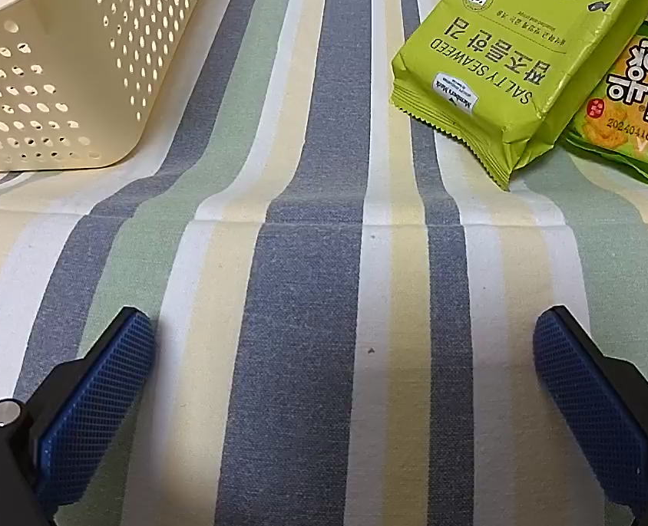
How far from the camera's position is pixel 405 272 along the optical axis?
0.120 meters

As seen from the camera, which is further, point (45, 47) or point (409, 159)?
point (409, 159)

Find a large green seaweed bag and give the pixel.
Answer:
(522, 40)

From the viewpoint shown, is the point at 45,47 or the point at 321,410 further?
the point at 45,47

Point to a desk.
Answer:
[330, 293]

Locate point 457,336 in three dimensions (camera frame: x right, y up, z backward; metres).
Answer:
(0.032, -0.018, -0.111)

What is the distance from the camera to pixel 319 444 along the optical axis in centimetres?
10.1

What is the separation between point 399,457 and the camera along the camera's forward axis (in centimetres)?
9.8

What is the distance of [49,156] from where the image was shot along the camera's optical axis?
0.590ft

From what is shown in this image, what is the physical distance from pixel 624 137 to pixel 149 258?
0.180 m

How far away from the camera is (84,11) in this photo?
0.435 ft

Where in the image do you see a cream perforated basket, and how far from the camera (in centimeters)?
[38,1], 11.2 centimeters

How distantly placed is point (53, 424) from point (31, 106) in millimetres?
135

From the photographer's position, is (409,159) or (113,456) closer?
(113,456)

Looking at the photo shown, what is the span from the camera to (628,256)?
118mm

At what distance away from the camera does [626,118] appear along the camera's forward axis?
0.159m

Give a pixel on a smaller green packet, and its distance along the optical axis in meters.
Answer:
[645,101], 0.153 meters

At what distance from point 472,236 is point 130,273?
9.4cm

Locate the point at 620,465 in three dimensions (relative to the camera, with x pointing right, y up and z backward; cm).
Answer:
(5.1, -3.9, -6.7)

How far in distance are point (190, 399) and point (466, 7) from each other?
0.600ft

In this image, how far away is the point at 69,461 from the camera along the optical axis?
7.1 cm
